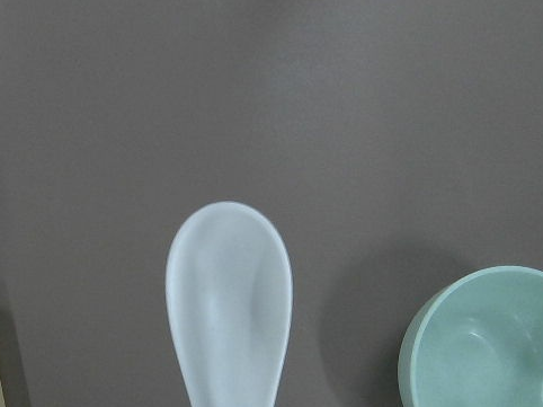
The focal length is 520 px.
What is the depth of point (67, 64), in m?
0.36
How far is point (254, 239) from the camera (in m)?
0.19
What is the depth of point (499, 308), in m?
0.34
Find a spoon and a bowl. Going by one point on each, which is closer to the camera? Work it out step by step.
Spoon: pixel (227, 268), depth ≈ 17.2 cm
Bowl: pixel (480, 347), depth ≈ 35.2 cm
Comparison: 17.2 < 35.2
Closer: spoon
